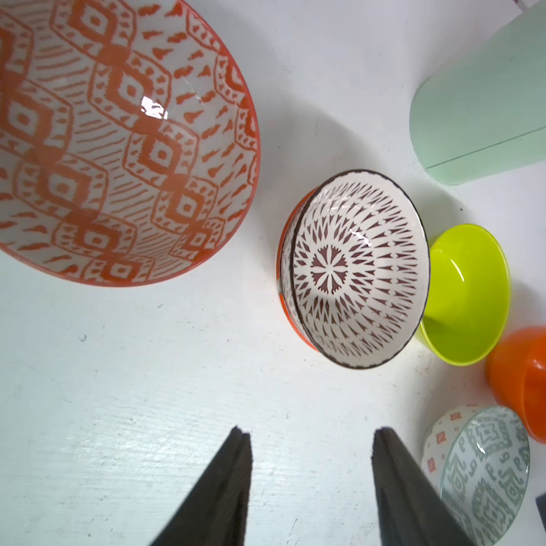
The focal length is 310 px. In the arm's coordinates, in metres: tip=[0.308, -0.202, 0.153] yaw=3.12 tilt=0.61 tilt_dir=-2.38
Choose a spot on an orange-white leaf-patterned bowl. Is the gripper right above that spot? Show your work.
Orange-white leaf-patterned bowl: at (82, 112)
Going straight down, the gripper lands at: (227, 331)
Error right in the picture ≈ -0.076 m
Error up in the picture ≈ 0.120 m
Picture right, in the arm's axes = (cos(yaw), sin(yaw)) = (cos(3.12), sin(3.12)) = (-1.000, 0.022)
Picture up, in the arm's axes = (-sin(yaw), cos(yaw)) = (-0.022, -1.000)
Move = error right * picture right + error up * picture up = -0.076 * (-1.000, 0.022) + 0.120 * (-0.022, -1.000) = (0.073, -0.122) m
Target = tip + move = (0.308, -0.202) + (0.073, -0.122) = (0.381, -0.324) m
Length of the move = sqrt(0.073^2 + (-0.122)^2) = 0.142 m
Lined up (within 0.02 m)? 0.142 >= 0.02, so no
